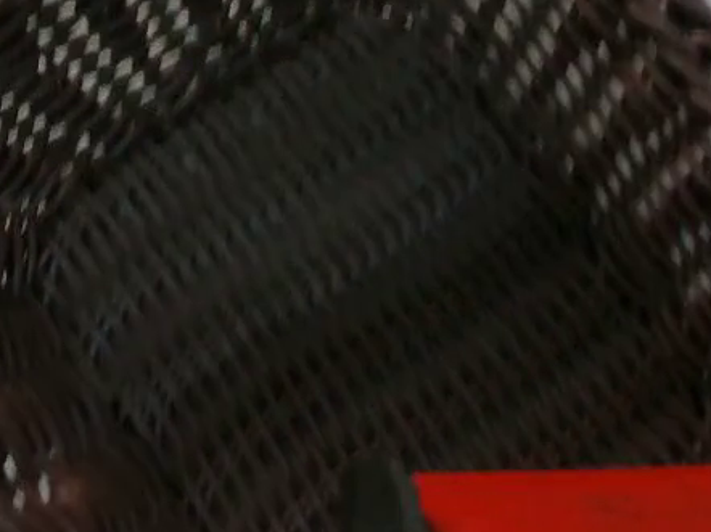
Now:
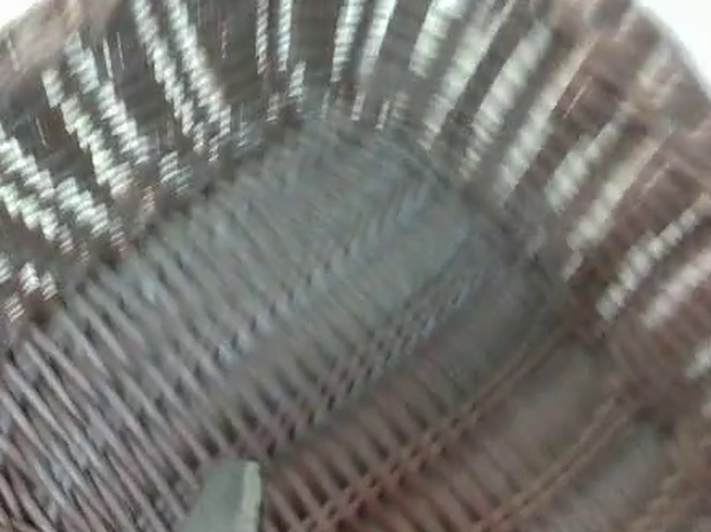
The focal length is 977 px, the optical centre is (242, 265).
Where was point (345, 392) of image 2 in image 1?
[361, 263]
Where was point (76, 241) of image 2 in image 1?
[125, 111]
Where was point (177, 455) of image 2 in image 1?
[207, 309]
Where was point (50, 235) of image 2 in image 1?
[103, 103]
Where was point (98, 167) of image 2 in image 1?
[152, 46]
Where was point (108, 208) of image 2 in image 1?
[156, 83]
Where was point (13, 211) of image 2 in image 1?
[73, 76]
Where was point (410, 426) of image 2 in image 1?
[417, 297]
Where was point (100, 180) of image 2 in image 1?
[151, 56]
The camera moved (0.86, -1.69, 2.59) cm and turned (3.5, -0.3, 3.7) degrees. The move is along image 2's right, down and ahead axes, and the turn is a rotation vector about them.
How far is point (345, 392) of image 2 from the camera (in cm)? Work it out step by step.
In image 1: (361, 263)
Lens distortion: small
Corrected for the turn = (361, 263) rotated by (-3.5, 0.3, -3.7) degrees = (368, 315)
Shift in y = 315 - 392 = -77 px
Pixels from centre = 315 - 265 = 50 px
Depth = (focal length * move down - pixels from centre * move ahead) / shift = (977 * (-1.69) - 50 * 2.59) / (-77) = (-1651.13 - 129.5) / (-77) = -1780.63 / (-77) = 23.1 cm
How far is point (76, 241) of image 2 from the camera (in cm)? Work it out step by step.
In image 1: (125, 111)
Lens distortion: small
Corrected for the turn = (125, 111) rotated by (-3.5, 0.3, -3.7) degrees = (123, 179)
Shift in y = 179 - 241 = -62 px
Pixels from centre = 179 - 265 = -86 px
Depth = (focal length * move down - pixels from centre * move ahead) / shift = (977 * (-1.69) - (-86) * 2.59) / (-62) = (-1651.13 - (-222.74)) / (-62) = -1428.39 / (-62) = 23.0 cm
